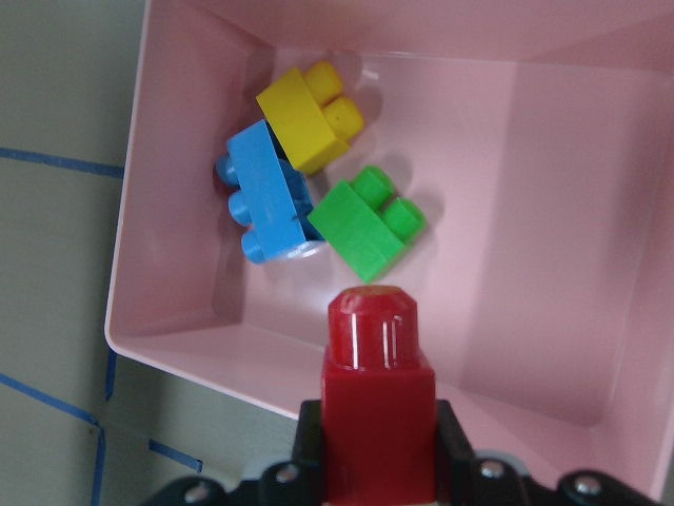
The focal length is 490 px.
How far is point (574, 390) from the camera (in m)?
0.313
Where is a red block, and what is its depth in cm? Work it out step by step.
Pixel: (377, 413)
Endpoints: (322, 395), (434, 395)
Size in the image = 434 − 322 = 112 px
Real size ≈ 3.0 cm
Distance from the camera = focal length × real size ÷ size in the image = 490 × 3.0 ÷ 112 = 13.1 cm
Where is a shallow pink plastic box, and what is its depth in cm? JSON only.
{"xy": [520, 116], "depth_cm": 32.0}
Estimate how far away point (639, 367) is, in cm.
26.5
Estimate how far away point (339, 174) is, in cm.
36.9
